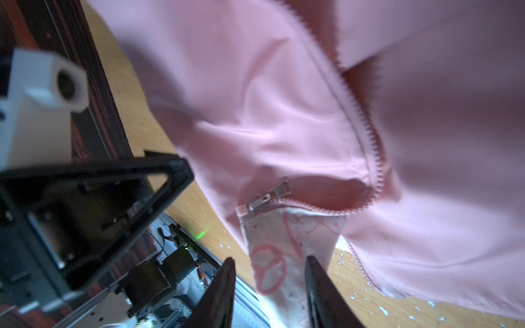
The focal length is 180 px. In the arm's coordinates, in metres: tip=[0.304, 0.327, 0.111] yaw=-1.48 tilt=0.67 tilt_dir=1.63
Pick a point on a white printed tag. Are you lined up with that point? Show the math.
White printed tag: pixel (284, 241)
Going straight down, the gripper lands at: (265, 267)
Offset right in the picture: about -0.011 m, ignoring height (the point only appears right of the landing spot because of the viewpoint)
Offset up in the picture: about -0.020 m, ignoring height (the point only appears above the landing spot because of the viewpoint)
Picture right, in the arm's axes = (cos(yaw), sin(yaw)) = (cos(-1.48), sin(-1.48)) = (0.091, -0.996)
Picture up, in the arm's axes = (-sin(yaw), cos(yaw)) = (0.996, 0.091)
Move = offset right * picture right + offset up * picture up = -0.011 * (0.091, -0.996) + (-0.020) * (0.996, 0.091) = (-0.021, 0.009) m
Target = tip + move = (0.304, 0.327) + (-0.021, 0.009) = (0.283, 0.336) m
Distance to move = sqrt((-0.021)^2 + 0.009^2) = 0.023 m
Lined up (within 0.02 m)? 0.023 >= 0.02, so no
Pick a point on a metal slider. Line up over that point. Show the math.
Metal slider: pixel (267, 198)
Going straight down, the gripper lands at: (265, 267)
Offset right in the picture: about -0.032 m
Offset up in the picture: about 0.001 m
Picture right, in the arm's axes = (cos(yaw), sin(yaw)) = (cos(-1.48), sin(-1.48)) = (0.091, -0.996)
Picture up, in the arm's axes = (-sin(yaw), cos(yaw)) = (0.996, 0.091)
Move = offset right * picture right + offset up * picture up = -0.032 * (0.091, -0.996) + 0.001 * (0.996, 0.091) = (-0.002, 0.032) m
Target = tip + move = (0.304, 0.327) + (-0.002, 0.032) = (0.302, 0.359) m
Distance to move = sqrt((-0.002)^2 + 0.032^2) = 0.032 m
Lined up before the move (within 0.02 m)? 0.032 >= 0.02, so no
